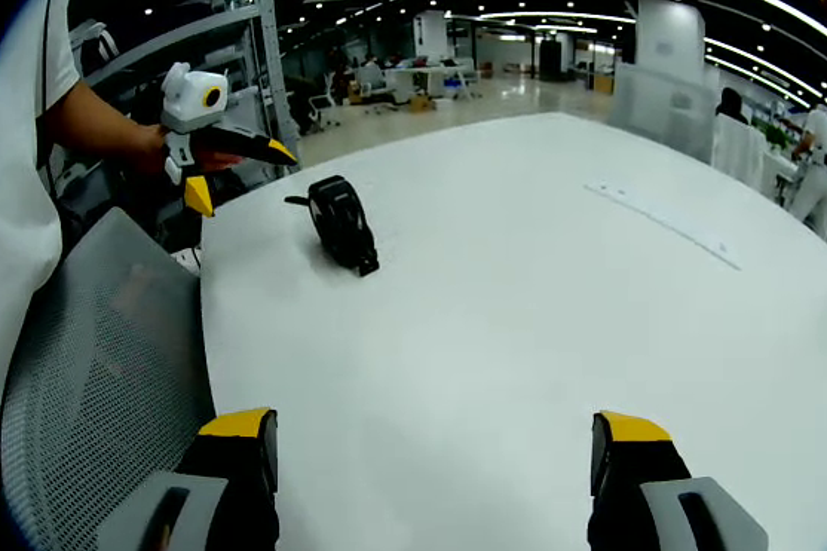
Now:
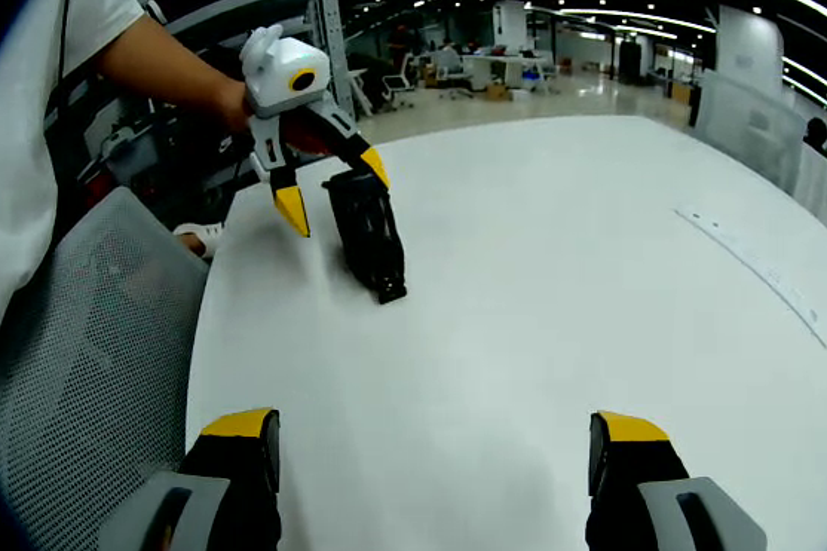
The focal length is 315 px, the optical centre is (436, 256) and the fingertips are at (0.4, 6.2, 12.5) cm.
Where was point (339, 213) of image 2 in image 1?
[317, 218]
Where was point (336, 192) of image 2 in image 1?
[316, 198]
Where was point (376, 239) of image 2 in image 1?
[352, 232]
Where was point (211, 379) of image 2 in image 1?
[229, 378]
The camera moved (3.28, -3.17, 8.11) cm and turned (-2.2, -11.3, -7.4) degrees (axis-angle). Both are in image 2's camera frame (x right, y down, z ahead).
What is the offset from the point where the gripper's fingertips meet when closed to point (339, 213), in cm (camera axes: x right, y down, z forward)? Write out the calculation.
Same point in image 1: (317, 218)
Lens distortion: small
Corrected for the turn = (317, 218) rotated by (2.2, 11.3, 7.4) degrees = (389, 197)
Disparity in x = 389 - 339 = 50 px
Pixels from centre = 389 - 436 = -47 px
Depth = (focal length * move right - pixels from centre * move ahead) / disparity = (315 * 3.28 - (-47) * 8.11) / 50 = (1033.2 - (-381.17)) / 50 = 1414.37 / 50 = 28.3 cm
Right of the camera ~ -9.1 cm
Down from the camera ~ -4.1 cm
From the fingertips = (right, down, depth) - fingertips = (-9.1, -4.1, 28.3) - (0.4, 6.2, 12.5) = (-9.5, -10.3, 15.8) cm
Between the fingers? no
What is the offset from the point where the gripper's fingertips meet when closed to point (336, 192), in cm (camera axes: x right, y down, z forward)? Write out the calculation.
Same point in image 1: (316, 198)
Lens distortion: small
Corrected for the turn = (316, 198) rotated by (2.2, 11.3, 7.4) degrees = (391, 178)
Disparity in x = 391 - 336 = 55 px
Pixels from centre = 391 - 436 = -45 px
Depth = (focal length * move right - pixels from centre * move ahead) / disparity = (315 * 3.28 - (-45) * 8.11) / 55 = (1033.2 - (-364.95)) / 55 = 1398.15 / 55 = 25.4 cm
Right of the camera ~ -8.5 cm
Down from the camera ~ -5.5 cm
From the fingertips = (right, down, depth) - fingertips = (-8.5, -5.5, 25.4) - (0.4, 6.2, 12.5) = (-8.9, -11.7, 12.9) cm
Between the fingers? no
